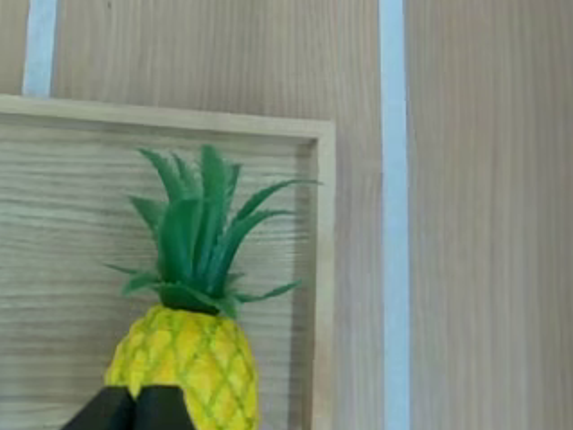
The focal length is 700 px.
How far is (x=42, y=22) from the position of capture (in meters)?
0.31

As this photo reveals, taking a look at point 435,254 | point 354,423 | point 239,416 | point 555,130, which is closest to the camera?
point 239,416

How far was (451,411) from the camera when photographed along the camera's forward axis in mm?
318

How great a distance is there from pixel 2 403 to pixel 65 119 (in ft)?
0.39

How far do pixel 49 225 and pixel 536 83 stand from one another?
242 millimetres

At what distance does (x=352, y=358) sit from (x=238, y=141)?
10.9 centimetres

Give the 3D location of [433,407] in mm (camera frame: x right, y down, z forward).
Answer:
(65, 86, 316)

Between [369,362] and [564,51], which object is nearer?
[369,362]

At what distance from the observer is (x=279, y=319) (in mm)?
299

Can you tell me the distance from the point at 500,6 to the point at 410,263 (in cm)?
13.9

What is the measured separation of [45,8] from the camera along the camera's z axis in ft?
1.01

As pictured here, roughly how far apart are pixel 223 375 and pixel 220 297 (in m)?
0.03

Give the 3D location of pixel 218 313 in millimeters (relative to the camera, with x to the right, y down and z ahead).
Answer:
(-25, 36, 253)

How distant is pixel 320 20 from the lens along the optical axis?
335 millimetres

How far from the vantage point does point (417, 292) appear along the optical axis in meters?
0.32

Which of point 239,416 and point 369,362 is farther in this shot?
point 369,362

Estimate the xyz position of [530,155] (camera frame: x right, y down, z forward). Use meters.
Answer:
(0.116, -0.028, 0.347)

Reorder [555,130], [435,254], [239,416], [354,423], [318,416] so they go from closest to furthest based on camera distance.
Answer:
[239,416] < [318,416] < [354,423] < [435,254] < [555,130]

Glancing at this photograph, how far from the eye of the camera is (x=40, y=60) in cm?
30.4

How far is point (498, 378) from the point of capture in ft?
1.06

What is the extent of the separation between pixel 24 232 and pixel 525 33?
258 millimetres

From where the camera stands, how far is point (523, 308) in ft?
1.09

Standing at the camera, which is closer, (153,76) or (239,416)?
(239,416)
